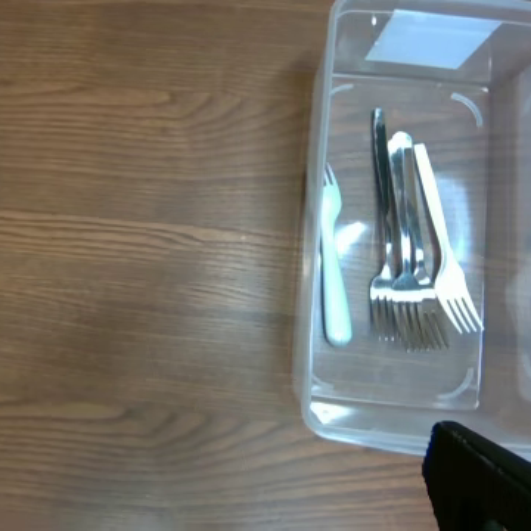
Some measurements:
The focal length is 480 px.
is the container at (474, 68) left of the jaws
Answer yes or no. No
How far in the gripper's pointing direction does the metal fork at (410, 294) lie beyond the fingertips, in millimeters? 285mm
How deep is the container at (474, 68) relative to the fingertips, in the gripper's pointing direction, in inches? 14.7in
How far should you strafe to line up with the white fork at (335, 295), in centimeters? Right 11.8cm
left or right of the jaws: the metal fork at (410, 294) Right
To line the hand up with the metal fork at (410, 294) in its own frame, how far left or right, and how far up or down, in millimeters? Right 183mm, then down 127mm
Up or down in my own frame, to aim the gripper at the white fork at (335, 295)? Down
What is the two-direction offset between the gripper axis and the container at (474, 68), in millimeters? Right 239mm, then up 46mm
